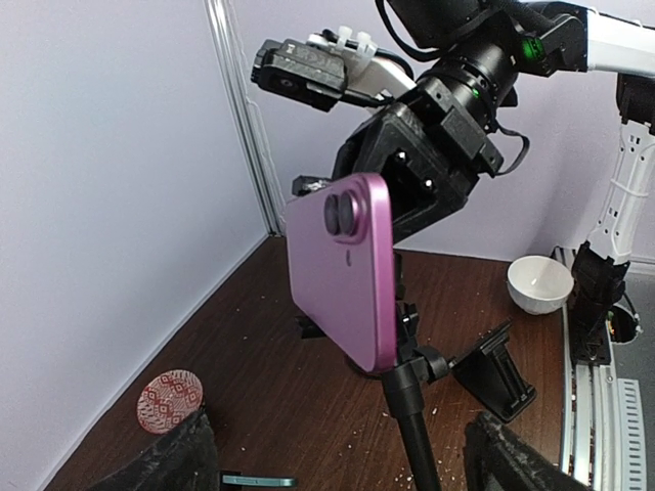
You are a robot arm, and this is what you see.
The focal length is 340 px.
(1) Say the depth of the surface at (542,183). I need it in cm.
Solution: Its depth is about 60 centimetres.
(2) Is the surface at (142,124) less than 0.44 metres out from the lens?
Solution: nope
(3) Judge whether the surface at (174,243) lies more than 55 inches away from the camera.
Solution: nope
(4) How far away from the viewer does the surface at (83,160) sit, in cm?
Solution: Maybe 46 centimetres.
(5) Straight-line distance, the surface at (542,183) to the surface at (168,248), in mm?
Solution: Around 774 millimetres, point to point.
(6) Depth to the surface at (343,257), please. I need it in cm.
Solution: Around 13 centimetres.
